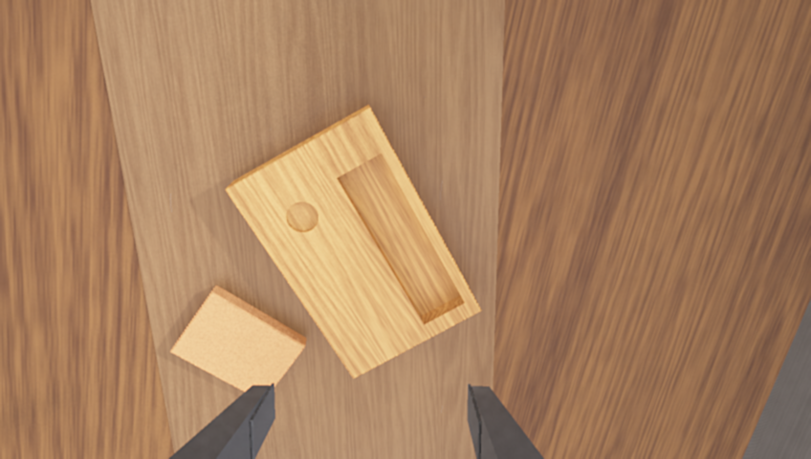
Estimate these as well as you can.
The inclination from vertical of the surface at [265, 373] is 90 degrees.
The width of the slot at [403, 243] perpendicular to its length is 0.03m.
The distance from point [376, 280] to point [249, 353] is 0.09m.
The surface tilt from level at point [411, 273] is 0 degrees.
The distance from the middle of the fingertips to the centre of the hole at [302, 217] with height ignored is 0.04m.
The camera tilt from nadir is 18 degrees.
